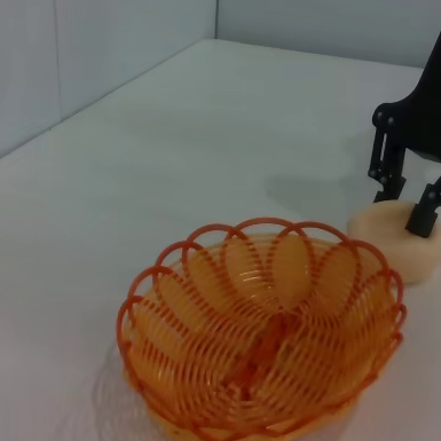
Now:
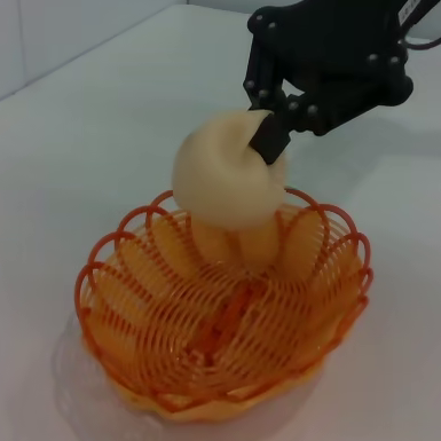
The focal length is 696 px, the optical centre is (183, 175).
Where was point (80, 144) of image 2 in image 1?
[115, 179]
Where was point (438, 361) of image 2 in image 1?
out of view
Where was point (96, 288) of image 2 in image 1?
[136, 321]
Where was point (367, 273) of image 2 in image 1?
[400, 309]
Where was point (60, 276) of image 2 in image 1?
[98, 309]
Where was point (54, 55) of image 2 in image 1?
[88, 91]
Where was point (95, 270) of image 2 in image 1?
[135, 305]
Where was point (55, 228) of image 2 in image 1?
[92, 261]
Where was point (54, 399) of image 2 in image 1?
[96, 430]
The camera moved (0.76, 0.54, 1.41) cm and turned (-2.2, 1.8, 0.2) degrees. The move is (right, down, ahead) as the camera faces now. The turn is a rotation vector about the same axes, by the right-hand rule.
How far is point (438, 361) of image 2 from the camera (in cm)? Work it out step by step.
Match in image 1: out of view, so can't triangulate
Estimated depth: about 36.6 cm
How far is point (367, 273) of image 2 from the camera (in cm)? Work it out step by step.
Match in image 1: (400, 309)
Lens distortion: small
With the camera's turn undone = (400, 309) rotated by (2.2, -1.8, -0.2) degrees = (375, 280)
Parallax in x = 375 - 367 = 8 px, too small to triangulate
Estimated depth: about 36.3 cm
